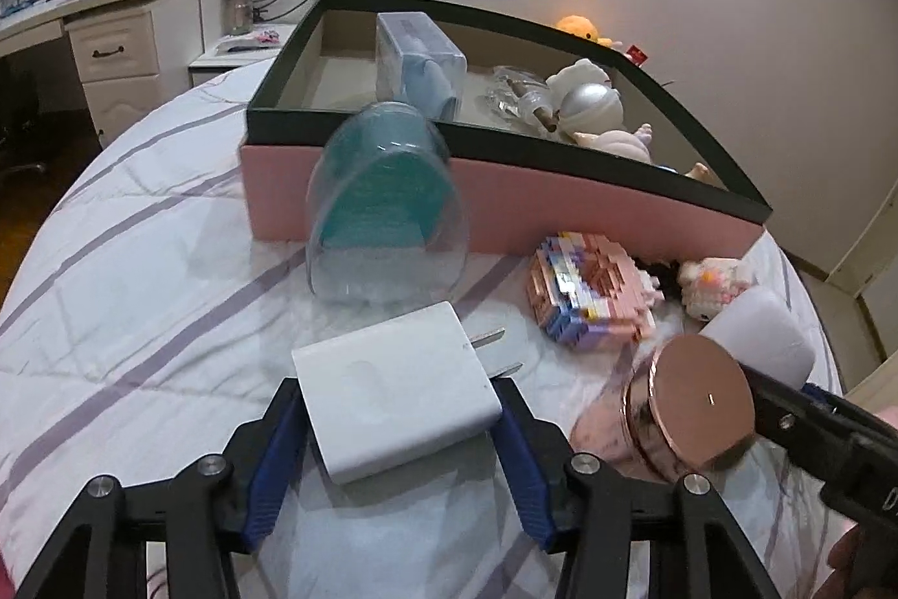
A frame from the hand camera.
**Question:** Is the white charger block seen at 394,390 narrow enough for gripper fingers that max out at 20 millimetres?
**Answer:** No.

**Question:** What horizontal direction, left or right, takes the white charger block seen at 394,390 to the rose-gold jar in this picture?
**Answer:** Right.

